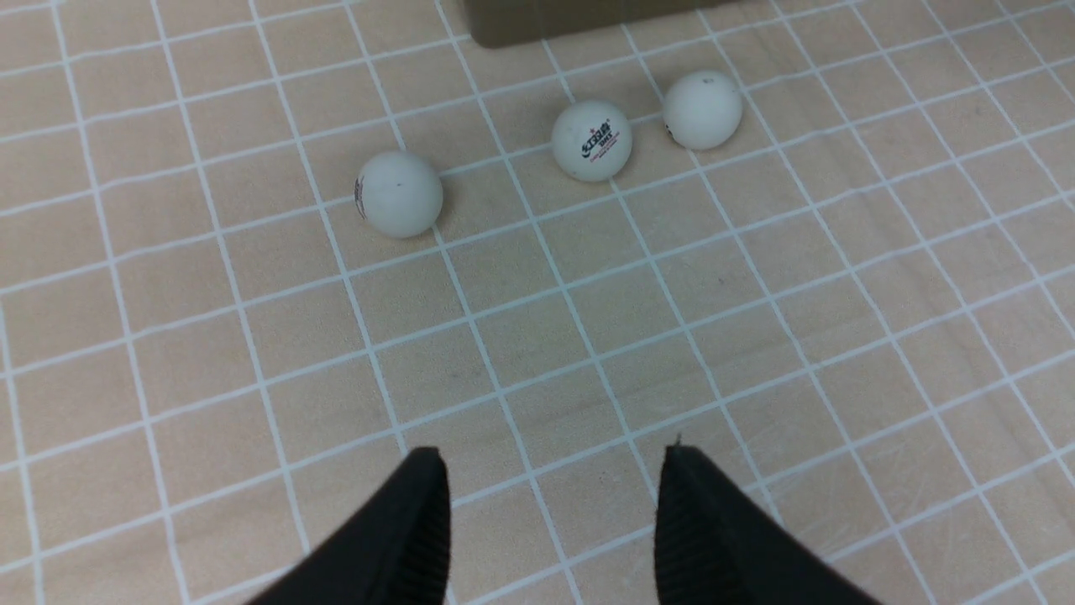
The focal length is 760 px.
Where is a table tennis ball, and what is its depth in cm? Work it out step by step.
Location: (591, 128)
Opposite edges: (592, 100), (592, 181)
Apparent span = 181 - 100 = 81 px
True span ≈ 3.8 cm
Distance = focal length * true span / apparent span = 760 * 3.8 / 81 = 35.7 cm
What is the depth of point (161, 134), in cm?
37.5
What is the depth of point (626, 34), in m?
0.432
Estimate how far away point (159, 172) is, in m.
0.367
